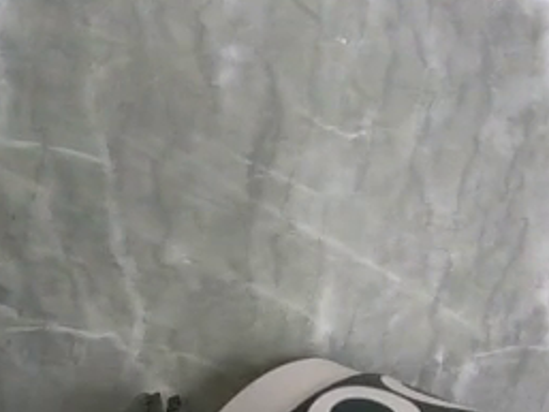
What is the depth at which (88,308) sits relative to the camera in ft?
0.497

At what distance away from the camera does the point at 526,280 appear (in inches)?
7.78

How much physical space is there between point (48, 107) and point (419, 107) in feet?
0.236

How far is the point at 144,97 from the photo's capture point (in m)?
0.144

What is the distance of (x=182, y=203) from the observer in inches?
6.03

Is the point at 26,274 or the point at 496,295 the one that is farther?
the point at 496,295

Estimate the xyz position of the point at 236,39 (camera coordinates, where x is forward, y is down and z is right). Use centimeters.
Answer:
(14.8, -2.8, -0.7)

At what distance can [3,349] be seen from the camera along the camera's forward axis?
0.482 feet

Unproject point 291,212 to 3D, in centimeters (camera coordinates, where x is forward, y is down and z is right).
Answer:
(16.4, 0.2, 0.3)

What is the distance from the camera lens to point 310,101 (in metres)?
0.158

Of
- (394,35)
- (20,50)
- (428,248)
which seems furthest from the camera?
(428,248)

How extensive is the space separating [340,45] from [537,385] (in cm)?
10.7

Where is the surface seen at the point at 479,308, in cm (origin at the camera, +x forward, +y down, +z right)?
(19.4, 2.4, 4.6)

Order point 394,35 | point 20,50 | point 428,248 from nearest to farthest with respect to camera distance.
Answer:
point 20,50
point 394,35
point 428,248

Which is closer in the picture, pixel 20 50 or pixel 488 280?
pixel 20 50

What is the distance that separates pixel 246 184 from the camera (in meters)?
0.158

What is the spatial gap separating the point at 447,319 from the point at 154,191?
7.8cm

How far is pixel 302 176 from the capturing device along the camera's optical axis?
0.162 metres

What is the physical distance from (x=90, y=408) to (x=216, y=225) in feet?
0.143

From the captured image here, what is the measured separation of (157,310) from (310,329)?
1.39 inches

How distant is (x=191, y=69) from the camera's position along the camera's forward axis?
0.478ft

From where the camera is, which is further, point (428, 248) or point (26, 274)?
point (428, 248)
